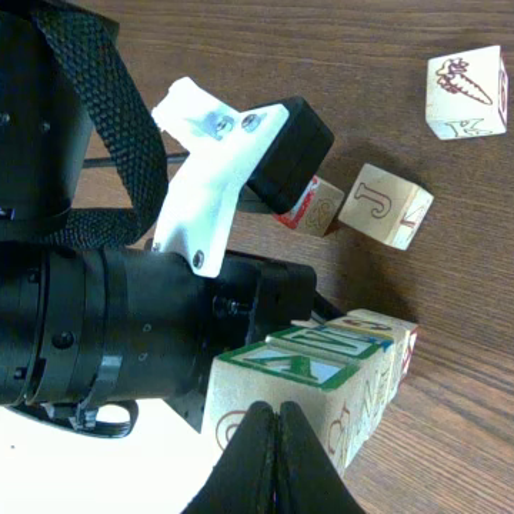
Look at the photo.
dist the reddish sketch located at (457, 84) to the light-wood block located at (387, 204)? A rough figure will do.
Best guess: 6cm.
The light-wood block located at (387, 204): how wide? A rough figure will do.
Around 4cm, I'd say.
What's the z-distance of the reddish sketch located at (457, 84) from the camera? A rough figure will do.
20cm from the camera.
